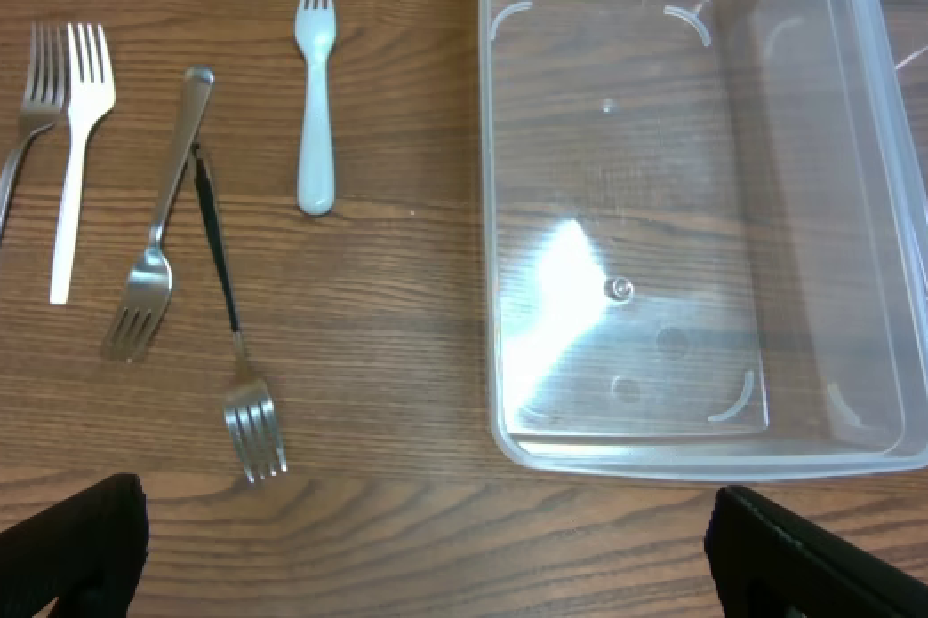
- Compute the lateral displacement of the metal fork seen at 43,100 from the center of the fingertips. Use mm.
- 237 millimetres left
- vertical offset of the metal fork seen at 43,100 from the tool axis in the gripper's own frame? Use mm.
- 28 millimetres up
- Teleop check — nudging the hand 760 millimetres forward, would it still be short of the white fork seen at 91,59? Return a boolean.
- false
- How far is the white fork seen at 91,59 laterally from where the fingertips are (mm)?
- 212 millimetres left
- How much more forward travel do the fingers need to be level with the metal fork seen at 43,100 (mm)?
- ~297 millimetres
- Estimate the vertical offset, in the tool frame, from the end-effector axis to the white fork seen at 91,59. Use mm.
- 50 millimetres up
